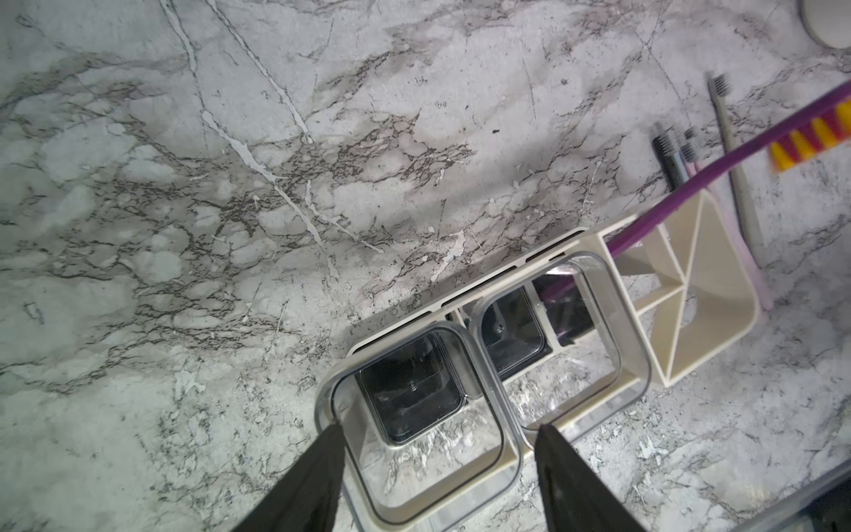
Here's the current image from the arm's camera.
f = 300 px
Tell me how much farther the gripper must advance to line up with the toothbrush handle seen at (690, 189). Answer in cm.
9 cm
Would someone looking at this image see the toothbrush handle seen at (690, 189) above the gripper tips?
Yes
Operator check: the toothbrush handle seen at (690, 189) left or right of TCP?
Right
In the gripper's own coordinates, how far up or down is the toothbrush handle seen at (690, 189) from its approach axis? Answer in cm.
Up: 5 cm
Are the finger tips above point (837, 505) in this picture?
Yes
